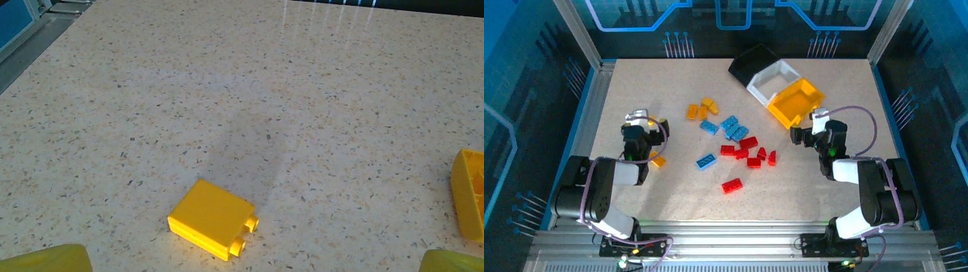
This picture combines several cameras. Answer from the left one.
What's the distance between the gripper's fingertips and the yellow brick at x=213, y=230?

That's about 8.6 centimetres.

